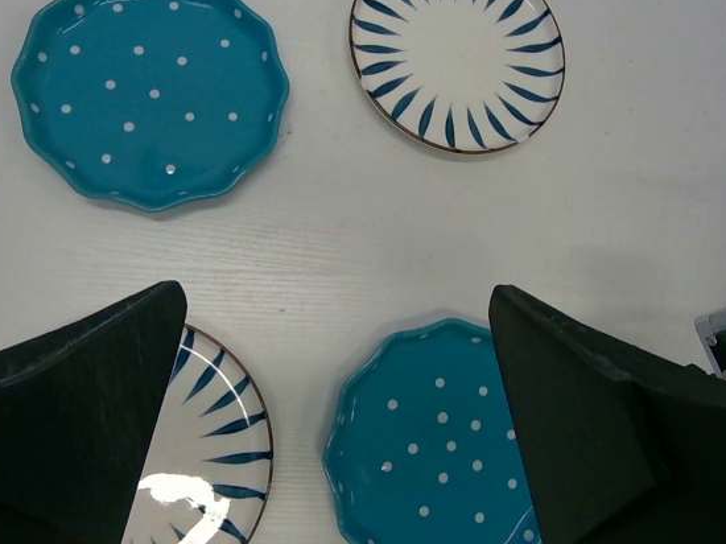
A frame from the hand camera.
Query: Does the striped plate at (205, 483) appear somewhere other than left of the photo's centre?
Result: no
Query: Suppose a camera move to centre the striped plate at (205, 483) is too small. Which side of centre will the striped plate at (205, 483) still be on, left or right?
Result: left
